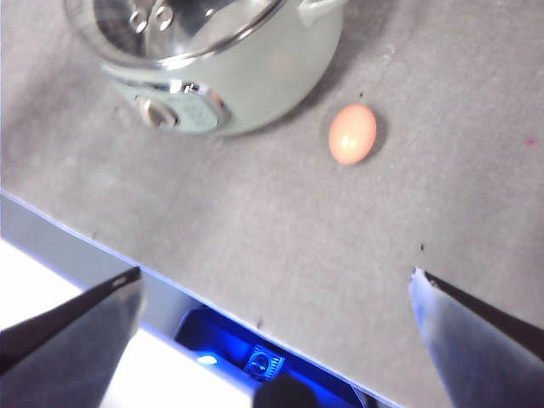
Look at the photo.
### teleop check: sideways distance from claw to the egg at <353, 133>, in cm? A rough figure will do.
right 7 cm

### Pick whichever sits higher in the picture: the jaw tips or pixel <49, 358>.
the jaw tips

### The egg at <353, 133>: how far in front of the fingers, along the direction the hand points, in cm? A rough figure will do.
23 cm

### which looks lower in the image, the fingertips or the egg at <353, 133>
the fingertips

